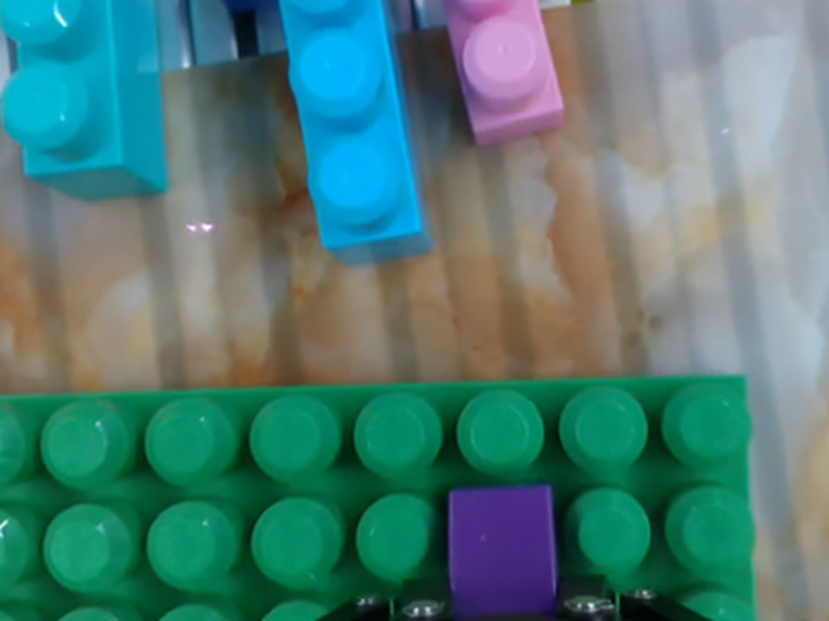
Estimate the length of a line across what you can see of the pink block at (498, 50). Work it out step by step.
Actual span ≈ 2.8 cm
Edges: (458, 61), (546, 39)
Span in the image = sqrt((546 - 458)^2 + (61 - 39)^2) = 91 px
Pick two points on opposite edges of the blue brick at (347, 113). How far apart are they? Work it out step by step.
Actual span ≈ 3.0 cm
Edges: (302, 122), (401, 103)
Span in the image = sqrt((401 - 302)^2 + (122 - 103)^2) = 101 px
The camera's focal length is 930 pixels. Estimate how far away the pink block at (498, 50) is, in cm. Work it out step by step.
Depth = focal length * actual span / span in the image = 930 * 2.8 / 91 = 28.6 cm
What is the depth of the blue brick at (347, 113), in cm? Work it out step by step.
Depth = focal length * actual span / span in the image = 930 * 3.0 / 101 = 27.6 cm
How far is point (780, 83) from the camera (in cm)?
32.6
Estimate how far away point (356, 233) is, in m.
0.28
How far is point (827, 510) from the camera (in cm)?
31.9
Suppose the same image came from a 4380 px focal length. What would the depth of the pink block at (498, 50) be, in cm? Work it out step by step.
Depth = focal length * actual span / span in the image = 4380 * 2.8 / 91 = 134.8 cm
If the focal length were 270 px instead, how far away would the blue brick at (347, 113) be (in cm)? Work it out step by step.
Depth = focal length * actual span / span in the image = 270 * 3.0 / 101 = 8.0 cm
